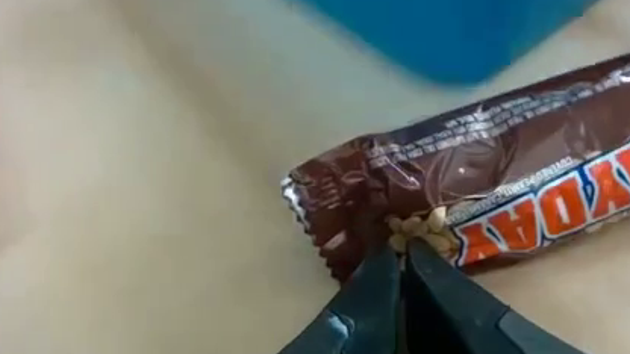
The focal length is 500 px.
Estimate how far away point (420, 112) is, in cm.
13.6
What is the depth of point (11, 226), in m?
0.122
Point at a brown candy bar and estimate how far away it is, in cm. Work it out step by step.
Location: (629, 136)
Edge pixels: (512, 90), (539, 249)
Span in the image = √((539 − 512)² + (249 − 90)²) = 161 px
Actual span ≈ 3.3 cm
Depth = focal length × actual span ÷ span in the image = 500 × 3.3 ÷ 161 = 10.2 cm
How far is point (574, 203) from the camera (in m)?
0.099
